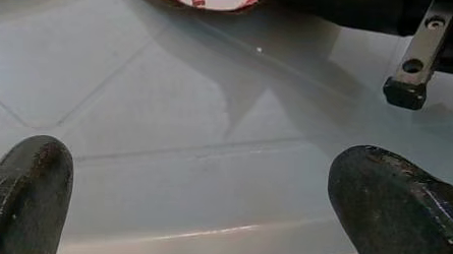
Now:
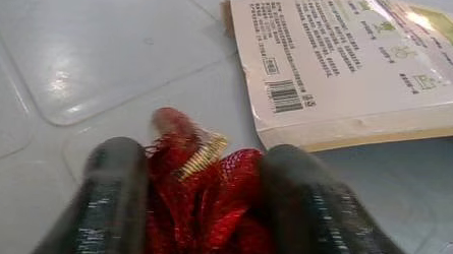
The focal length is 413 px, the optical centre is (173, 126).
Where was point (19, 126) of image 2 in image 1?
out of view
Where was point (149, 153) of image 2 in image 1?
out of view
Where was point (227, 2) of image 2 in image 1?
out of view
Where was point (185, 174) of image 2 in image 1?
out of view
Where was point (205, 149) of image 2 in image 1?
out of view
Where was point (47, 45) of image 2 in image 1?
out of view
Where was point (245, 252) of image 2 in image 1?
out of view
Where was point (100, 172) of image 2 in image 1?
on the gripper
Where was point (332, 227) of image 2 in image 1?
on the gripper
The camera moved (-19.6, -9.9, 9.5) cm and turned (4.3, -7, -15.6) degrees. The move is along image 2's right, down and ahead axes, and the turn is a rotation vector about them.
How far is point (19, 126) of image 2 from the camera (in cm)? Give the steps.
In image 1: out of view, so can't triangulate
Estimated depth ≈ 15.5 cm
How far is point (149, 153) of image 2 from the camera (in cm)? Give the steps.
In image 1: out of view, so can't triangulate
Estimated depth ≈ 10.8 cm
